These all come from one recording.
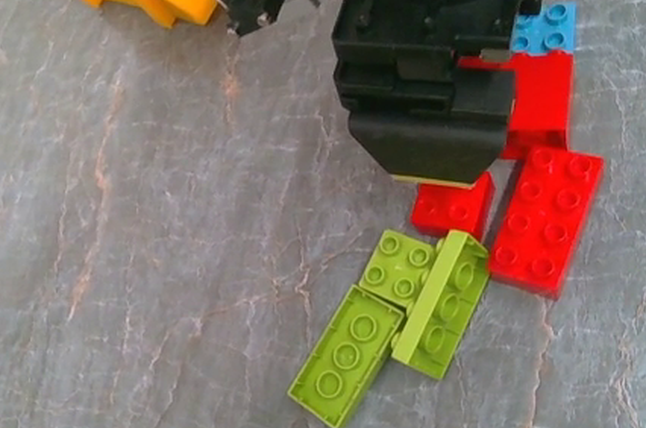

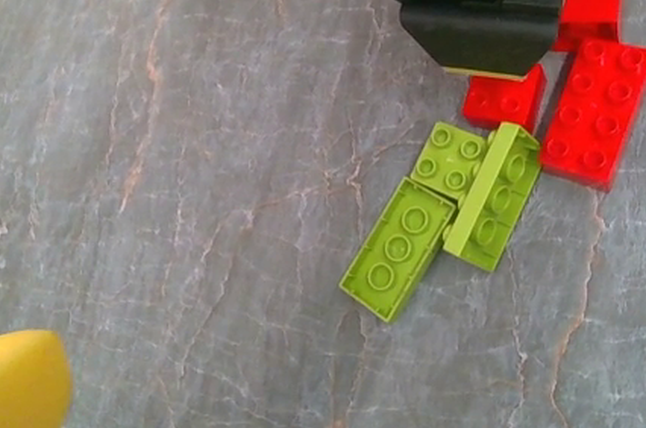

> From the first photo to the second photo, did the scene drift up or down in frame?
up
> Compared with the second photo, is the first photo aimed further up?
yes
